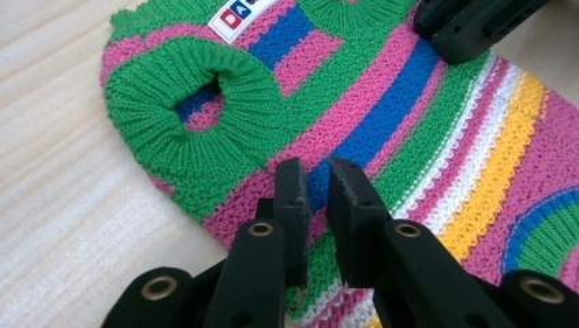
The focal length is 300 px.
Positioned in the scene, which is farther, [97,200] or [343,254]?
[97,200]

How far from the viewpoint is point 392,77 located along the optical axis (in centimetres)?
13.6

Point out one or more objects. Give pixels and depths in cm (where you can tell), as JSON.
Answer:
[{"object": "white label", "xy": [239, 12]}, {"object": "green ribbed armhole", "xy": [198, 111], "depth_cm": 10.4}]

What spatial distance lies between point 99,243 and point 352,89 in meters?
0.117

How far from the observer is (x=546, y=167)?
0.133 metres

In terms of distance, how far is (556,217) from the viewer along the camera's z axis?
0.421 feet

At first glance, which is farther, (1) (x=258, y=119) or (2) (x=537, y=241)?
(2) (x=537, y=241)

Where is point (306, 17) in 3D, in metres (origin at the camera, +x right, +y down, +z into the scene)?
(0.008, -0.069, 0.138)

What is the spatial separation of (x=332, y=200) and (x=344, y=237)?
0.051 feet

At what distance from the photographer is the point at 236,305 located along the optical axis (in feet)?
0.161

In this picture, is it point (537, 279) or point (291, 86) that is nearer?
point (537, 279)

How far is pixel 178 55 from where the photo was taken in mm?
111

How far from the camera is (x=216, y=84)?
10.9cm

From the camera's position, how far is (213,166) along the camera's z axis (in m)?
0.097

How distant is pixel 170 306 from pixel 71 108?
0.342ft

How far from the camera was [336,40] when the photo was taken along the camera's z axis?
138 mm

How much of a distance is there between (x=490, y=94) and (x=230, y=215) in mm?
132

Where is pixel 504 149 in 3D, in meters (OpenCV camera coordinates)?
(0.098, -0.007, 0.134)
